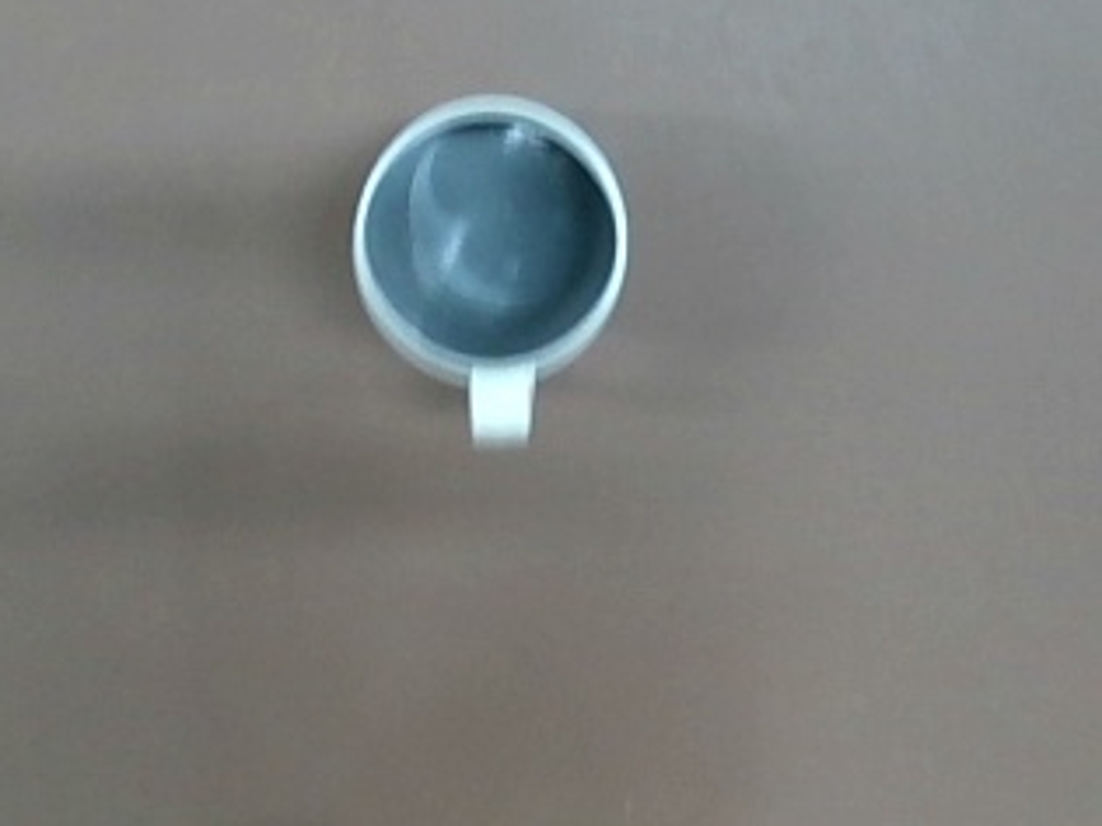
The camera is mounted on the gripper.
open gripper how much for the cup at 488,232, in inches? Somewhere near 3.6 inches.
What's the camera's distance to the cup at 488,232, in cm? The depth is 49.2 centimeters.
